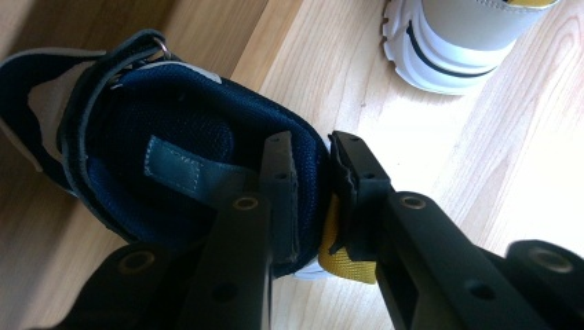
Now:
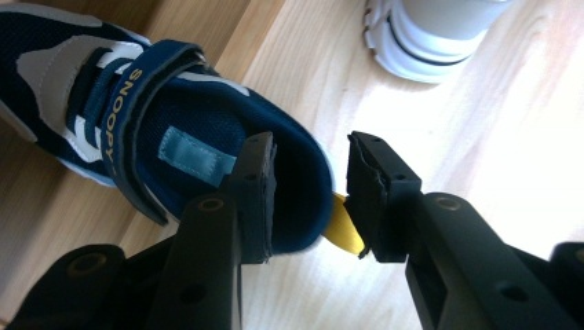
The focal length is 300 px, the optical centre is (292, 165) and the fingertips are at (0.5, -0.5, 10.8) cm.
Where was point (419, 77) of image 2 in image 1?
[442, 89]
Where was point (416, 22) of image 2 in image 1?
[439, 33]
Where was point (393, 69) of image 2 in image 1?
[414, 81]
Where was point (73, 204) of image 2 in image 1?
[84, 236]
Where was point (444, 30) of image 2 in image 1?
[469, 41]
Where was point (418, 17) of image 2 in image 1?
[440, 27]
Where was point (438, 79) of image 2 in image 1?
[463, 91]
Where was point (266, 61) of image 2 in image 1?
[279, 78]
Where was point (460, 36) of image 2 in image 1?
[488, 47]
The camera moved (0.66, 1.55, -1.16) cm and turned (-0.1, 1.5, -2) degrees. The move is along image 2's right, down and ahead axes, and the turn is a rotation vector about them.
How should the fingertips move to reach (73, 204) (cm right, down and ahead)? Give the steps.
Match in image 1: (84, 236)
Lens distortion: small
With the camera's turn undone = (84, 236) rotated by (0.1, -1.5, 2) degrees = (70, 229)
Disparity in y = 229 - 204 = 25 px
Pixels from centre = 229 - 165 = 64 px
Depth = (focal length × move down - pixels from centre × move ahead) / disparity = (300 × 1.55 - 64 × (-1.16)) / 25 = (465 - (-74.24)) / 25 = 539.24 / 25 = 21.6 cm
Right of the camera = (x - centre x) × depth / focal length = (73 - 292) × 21.6 / 300 = -15.8 cm
Down from the camera = (y - centre y) × depth / focal length = (204 - 165) × 21.6 / 300 = 2.8 cm
From the fingertips = (right, down, depth) - fingertips = (-15.8, 2.8, 21.6) - (0.5, -0.5, 10.8) = (-16.3, 3.3, 10.8) cm
Between the fingers? no
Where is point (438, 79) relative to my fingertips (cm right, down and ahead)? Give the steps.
Match in image 1: (463, 91)
Lens distortion: small
With the camera's turn undone = (463, 91) rotated by (0.1, -1.5, 2) degrees = (455, 97)
Disparity in y = 97 - 79 = 18 px
Pixels from centre = 97 - 165 = -68 px
Depth = (focal length × move down - pixels from centre × move ahead) / disparity = (300 × 1.55 - (-68) × (-1.16)) / 18 = (465 - 78.88) / 18 = 386.12 / 18 = 21.5 cm
Right of the camera = (x - centre x) × depth / focal length = (438 - 292) × 21.5 / 300 = 10.5 cm
Down from the camera = (y - centre y) × depth / focal length = (79 - 165) × 21.5 / 300 = -6.2 cm
From the fingertips = (right, down, depth) - fingertips = (10.5, -6.2, 21.5) - (0.5, -0.5, 10.8) = (10.0, -5.7, 10.7) cm
Between the fingers? no
